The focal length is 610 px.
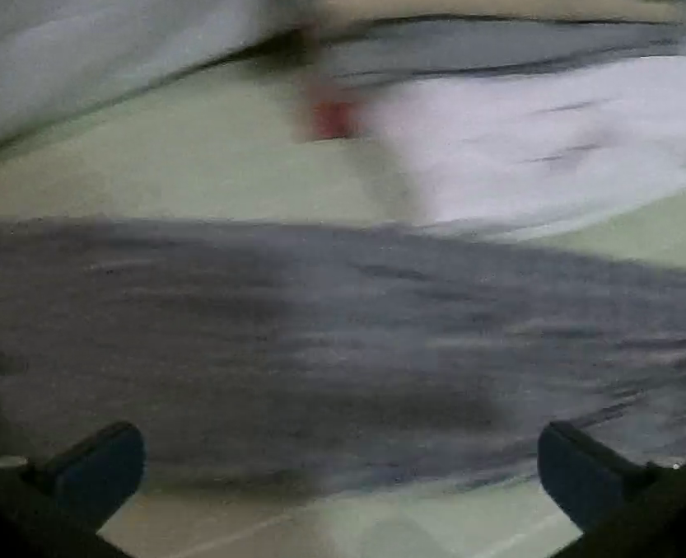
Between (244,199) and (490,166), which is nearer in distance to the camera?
(490,166)

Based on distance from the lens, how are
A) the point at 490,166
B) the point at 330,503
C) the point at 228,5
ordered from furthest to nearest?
the point at 228,5, the point at 490,166, the point at 330,503

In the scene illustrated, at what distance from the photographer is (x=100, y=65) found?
45.7 centimetres

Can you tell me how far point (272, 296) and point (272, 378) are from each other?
0.039 metres

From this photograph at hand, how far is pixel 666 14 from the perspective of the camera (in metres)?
0.295

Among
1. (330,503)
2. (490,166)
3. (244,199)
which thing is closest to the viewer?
(330,503)

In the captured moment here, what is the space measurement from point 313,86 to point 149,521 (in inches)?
14.57

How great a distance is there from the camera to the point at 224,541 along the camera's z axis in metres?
0.196

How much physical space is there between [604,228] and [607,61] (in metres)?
0.097

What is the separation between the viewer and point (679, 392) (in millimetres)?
216

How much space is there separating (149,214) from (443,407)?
8.84 inches

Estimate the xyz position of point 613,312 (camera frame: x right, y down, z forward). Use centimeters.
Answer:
(11.2, 1.4, 23.7)

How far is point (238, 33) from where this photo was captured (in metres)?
0.493

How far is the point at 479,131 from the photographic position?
0.992 ft

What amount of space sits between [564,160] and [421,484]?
0.187m

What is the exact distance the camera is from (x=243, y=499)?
0.686ft

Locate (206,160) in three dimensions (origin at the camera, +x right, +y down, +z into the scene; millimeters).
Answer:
(-93, -80, 405)

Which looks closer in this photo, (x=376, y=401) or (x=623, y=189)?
(x=376, y=401)

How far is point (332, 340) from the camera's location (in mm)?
248

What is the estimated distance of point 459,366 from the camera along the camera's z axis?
23.5cm

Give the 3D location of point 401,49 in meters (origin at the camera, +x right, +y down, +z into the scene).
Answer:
(0.031, -0.123, 0.313)

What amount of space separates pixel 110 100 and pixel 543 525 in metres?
0.468

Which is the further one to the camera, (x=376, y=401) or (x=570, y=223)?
(x=570, y=223)
